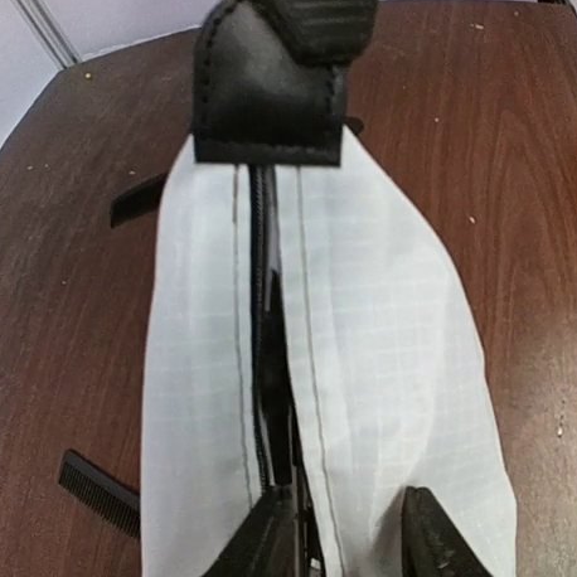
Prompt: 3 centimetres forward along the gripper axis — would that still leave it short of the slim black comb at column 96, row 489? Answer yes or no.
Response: yes

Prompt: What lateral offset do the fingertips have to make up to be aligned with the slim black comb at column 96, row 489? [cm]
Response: left by 14.4

